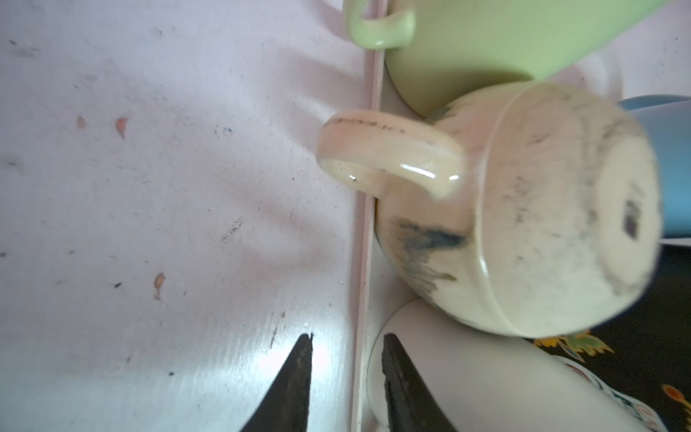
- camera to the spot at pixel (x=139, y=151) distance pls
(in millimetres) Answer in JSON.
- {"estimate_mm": 101}
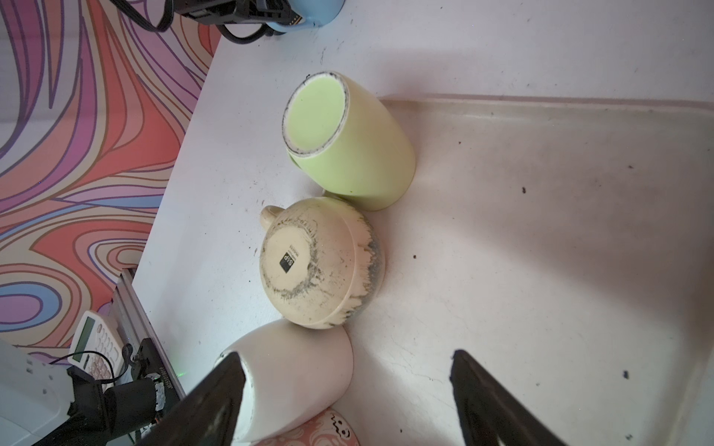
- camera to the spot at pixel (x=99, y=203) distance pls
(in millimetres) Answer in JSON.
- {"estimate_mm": 503}
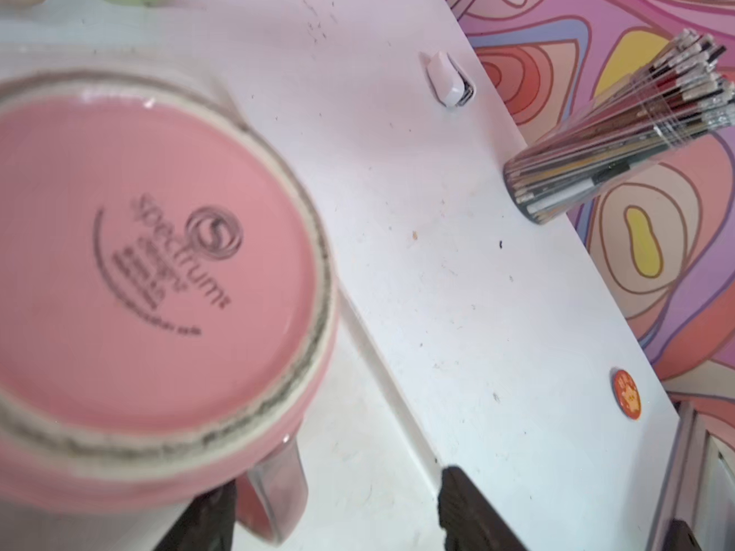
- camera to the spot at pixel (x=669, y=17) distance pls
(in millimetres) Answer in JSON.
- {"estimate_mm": 463}
